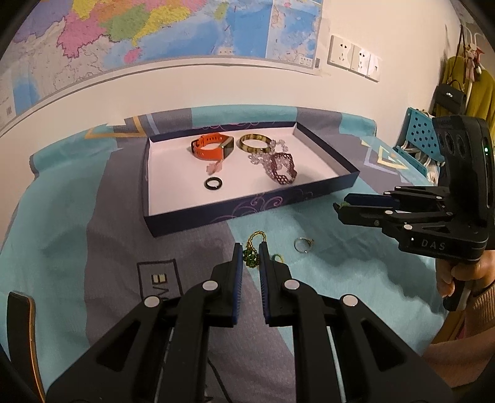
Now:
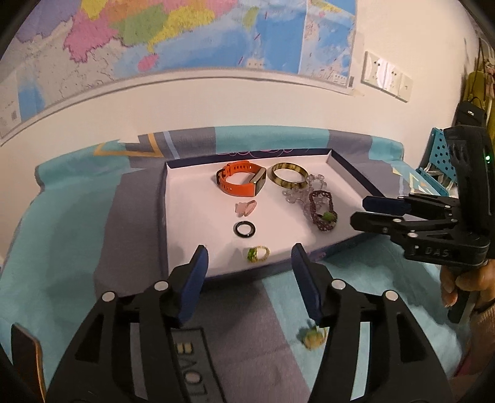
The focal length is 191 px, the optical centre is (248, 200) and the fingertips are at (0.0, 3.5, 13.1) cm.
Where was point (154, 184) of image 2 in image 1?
[139, 156]
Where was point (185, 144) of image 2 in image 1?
[165, 123]
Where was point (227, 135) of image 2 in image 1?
[202, 113]
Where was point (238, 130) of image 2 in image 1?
[211, 109]
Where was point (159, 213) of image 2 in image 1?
[142, 172]
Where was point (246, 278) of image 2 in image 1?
[212, 219]
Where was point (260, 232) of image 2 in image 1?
[226, 185]
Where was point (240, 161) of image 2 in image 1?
[212, 133]
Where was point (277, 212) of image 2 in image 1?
[243, 171]
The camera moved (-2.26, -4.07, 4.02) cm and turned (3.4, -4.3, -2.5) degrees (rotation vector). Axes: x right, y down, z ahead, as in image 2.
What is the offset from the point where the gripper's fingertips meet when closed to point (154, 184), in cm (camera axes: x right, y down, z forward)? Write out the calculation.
In image 1: (139, 156)
Lens distortion: too large to triangulate
Estimated depth ≈ 25.3 cm
Right of the camera ≈ -13.7 cm
Down from the camera ≈ -2.3 cm
Offset = (right, down, depth) - fingertips = (-13.7, -2.3, 25.3) - (0.0, 3.5, 13.1) = (-13.7, -5.8, 12.2) cm
Is that point where the fingertips would close? no
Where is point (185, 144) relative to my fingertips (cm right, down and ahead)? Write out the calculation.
In image 1: (165, 123)
Lens distortion: too large to triangulate
Estimated depth ≈ 31.8 cm
Right of the camera ≈ -11.3 cm
Down from the camera ≈ -9.9 cm
Offset = (right, down, depth) - fingertips = (-11.3, -9.9, 31.8) - (0.0, 3.5, 13.1) = (-11.3, -13.4, 18.7) cm
Is that point where the fingertips would close? no
